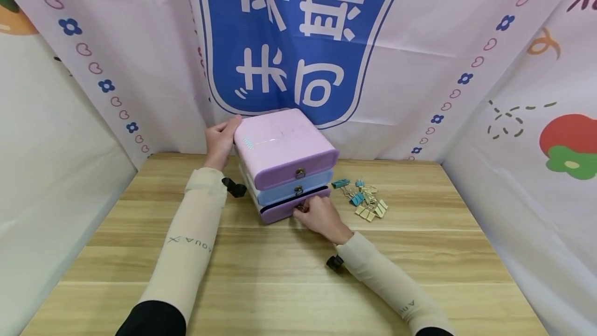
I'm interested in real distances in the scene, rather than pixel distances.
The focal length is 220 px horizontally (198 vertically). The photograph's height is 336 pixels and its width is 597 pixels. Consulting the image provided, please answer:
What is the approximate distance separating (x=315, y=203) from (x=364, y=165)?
13.47 inches

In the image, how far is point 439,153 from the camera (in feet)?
2.601

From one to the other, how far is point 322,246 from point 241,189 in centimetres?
25.5

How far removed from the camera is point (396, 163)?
805 mm

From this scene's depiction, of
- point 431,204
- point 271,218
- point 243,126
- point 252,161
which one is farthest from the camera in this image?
point 431,204

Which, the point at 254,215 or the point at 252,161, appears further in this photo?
the point at 254,215

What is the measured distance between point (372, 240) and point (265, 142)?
1.253ft

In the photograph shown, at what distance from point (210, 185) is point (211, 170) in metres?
0.041

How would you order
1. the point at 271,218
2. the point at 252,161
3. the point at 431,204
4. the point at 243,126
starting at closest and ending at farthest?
the point at 252,161
the point at 243,126
the point at 271,218
the point at 431,204

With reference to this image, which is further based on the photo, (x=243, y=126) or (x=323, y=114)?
(x=323, y=114)

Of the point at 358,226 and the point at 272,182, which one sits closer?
the point at 272,182

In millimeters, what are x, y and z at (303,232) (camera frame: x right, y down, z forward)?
(-4, 184, 581)

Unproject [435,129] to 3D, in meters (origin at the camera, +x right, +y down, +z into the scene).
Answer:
(0.420, -0.138, 0.724)

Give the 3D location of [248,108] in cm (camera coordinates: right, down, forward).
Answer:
(-15.6, -18.2, 60.8)

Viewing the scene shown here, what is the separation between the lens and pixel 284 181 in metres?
0.487

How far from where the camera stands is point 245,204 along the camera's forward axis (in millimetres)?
626

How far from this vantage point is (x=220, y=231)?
57.1cm

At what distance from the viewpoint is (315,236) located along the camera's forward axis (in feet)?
1.881

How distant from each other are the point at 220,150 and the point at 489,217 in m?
0.725

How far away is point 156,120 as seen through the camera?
0.677m

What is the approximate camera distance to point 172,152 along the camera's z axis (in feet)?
2.527

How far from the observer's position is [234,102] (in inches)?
23.39

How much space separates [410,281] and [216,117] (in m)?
0.635
